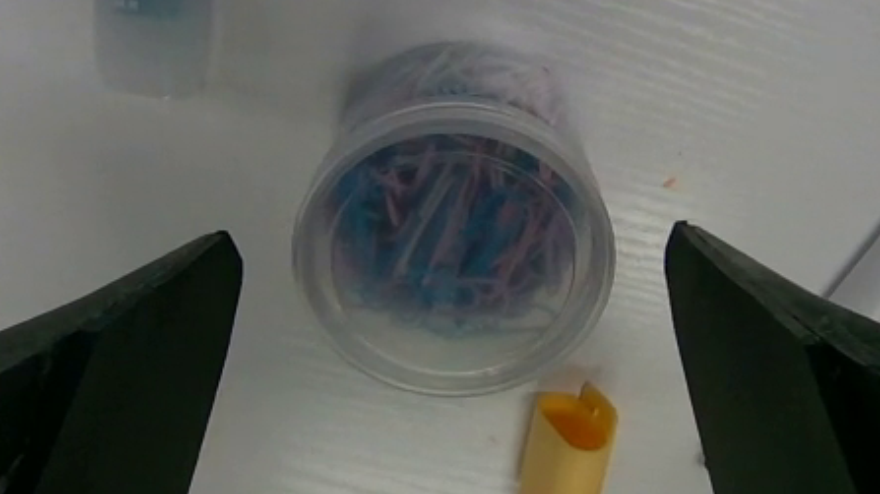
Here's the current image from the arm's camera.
- Is the orange cap at [573, 426] less than 6 cm from the gripper's fingertips? (yes/no)
- no
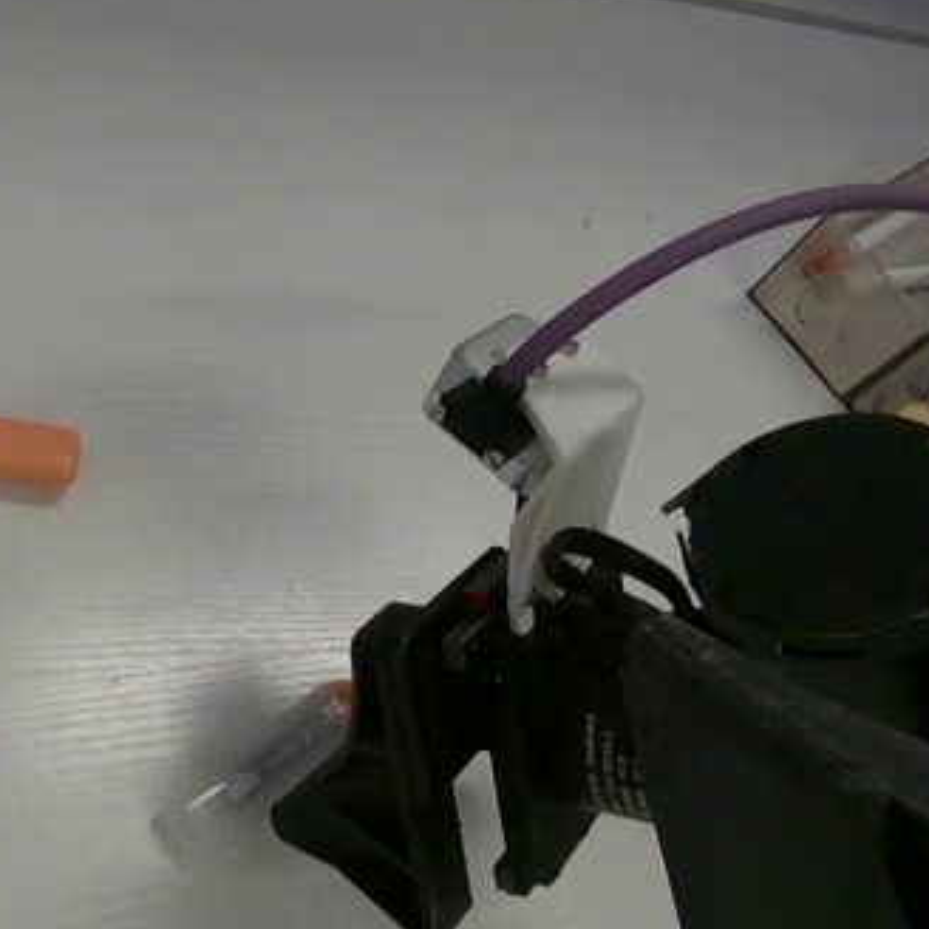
- Is the tiny orange stub at [4, 451] less than 50 cm from the gripper's fingertips? (yes/no)
- yes
